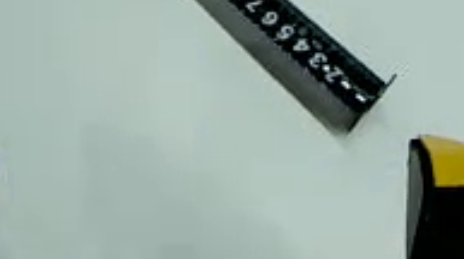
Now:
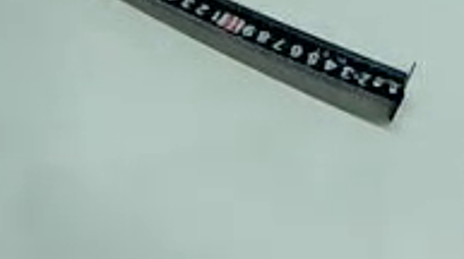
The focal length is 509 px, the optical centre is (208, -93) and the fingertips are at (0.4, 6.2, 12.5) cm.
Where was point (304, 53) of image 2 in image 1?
[277, 24]
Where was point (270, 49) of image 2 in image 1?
[242, 8]
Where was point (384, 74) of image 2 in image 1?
[357, 75]
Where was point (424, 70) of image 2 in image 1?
[405, 82]
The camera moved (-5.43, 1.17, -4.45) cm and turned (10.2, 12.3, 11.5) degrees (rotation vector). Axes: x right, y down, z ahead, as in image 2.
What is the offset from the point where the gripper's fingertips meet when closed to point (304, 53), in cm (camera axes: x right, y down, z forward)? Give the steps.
Same point in image 1: (277, 24)
Lens distortion: small
Corrected for the turn = (277, 24) rotated by (-10.2, -12.3, -11.5) degrees = (201, 116)
Parallax in x = 201 - 304 = -103 px
Pixels from centre = 201 - 208 = -7 px
Depth = (focal length * move right - pixels from centre * move ahead) / parallax = (509 * (-5.43) - (-7) * (-4.45)) / (-103) = (-2763.87 - 31.15) / (-103) = -2795.02 / (-103) = 27.1 cm
Right of the camera ≈ 5.3 cm
Down from the camera ≈ 8.2 cm
Offset = (right, down, depth) - fingertips = (5.3, 8.2, 27.1) - (0.4, 6.2, 12.5) = (4.9, 2.0, 14.6) cm
Between the fingers? no
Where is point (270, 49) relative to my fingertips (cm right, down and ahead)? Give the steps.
Same point in image 1: (242, 8)
Lens distortion: small
Corrected for the turn = (242, 8) rotated by (-10.2, -12.3, -11.5) degrees = (162, 109)
Parallax in x = 162 - 270 = -108 px
Pixels from centre = 162 - 208 = -46 px
Depth = (focal length * move right - pixels from centre * move ahead) / parallax = (509 * (-5.43) - (-46) * (-4.45)) / (-108) = (-2763.87 - 204.7) / (-108) = -2968.57 / (-108) = 27.5 cm
Right of the camera ≈ 3.5 cm
Down from the camera ≈ 7.9 cm
Offset = (right, down, depth) - fingertips = (3.5, 7.9, 27.5) - (0.4, 6.2, 12.5) = (3.1, 1.7, 15.0) cm
Between the fingers? no
